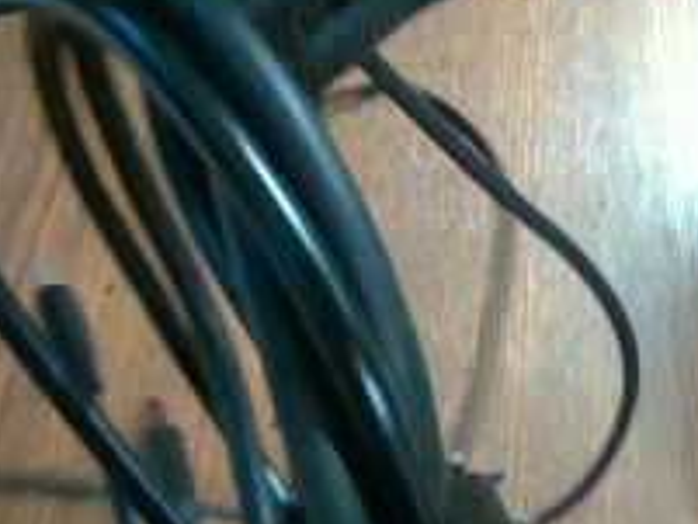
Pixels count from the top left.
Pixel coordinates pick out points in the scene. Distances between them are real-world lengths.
How far do you reckon point (x=588, y=81) is from point (x=373, y=39)? Answer in a sentence.
It comes to 32.9 cm.

Compute the depth of point (x=567, y=511) in camera coordinates. Answer in a sentence.
I'd estimate 36.0 cm.

If you stretched a string from point (x=29, y=515) straight to point (x=567, y=511), how long would it be? Tell me briefly.
About 17.1 cm, straight-line.

How far into the scene is point (x=487, y=303), counting from the camera? Tell me briefly.
Maybe 39.5 cm.

For my depth test, please say which of point (x=578, y=459) and point (x=588, y=81) is the farther object. Tell me briefly.
Point (x=588, y=81), by depth.

